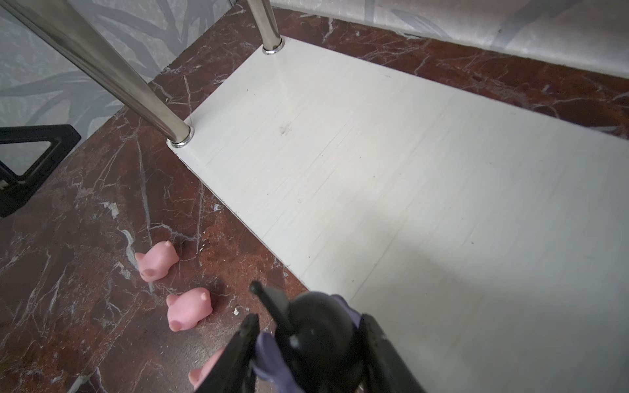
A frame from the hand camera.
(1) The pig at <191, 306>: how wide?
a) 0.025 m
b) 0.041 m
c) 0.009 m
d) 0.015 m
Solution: b
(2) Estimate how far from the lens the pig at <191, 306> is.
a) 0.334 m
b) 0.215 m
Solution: b
